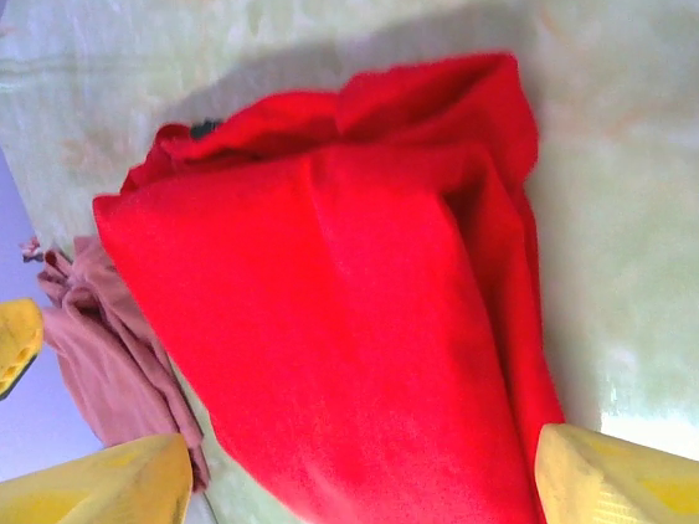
Between the surface at [462, 509] and the surface at [256, 275], what's the distance? Roughly is fine.
Answer: 117 mm
Between the surface at [654, 513] and the surface at [534, 230], what's the distance? Roughly is fine.
Answer: 104 mm
Between the surface at [36, 384] and the surface at [211, 306], what's the distance? Roughly is fine.
Answer: 574 mm
How far is the surface at [256, 275] from me, looking through this camera? Roughly is fine.
Answer: 202 mm
the camera and the surface at [579, 134] more than 300 mm apart? Reply YES or NO.
Answer: NO
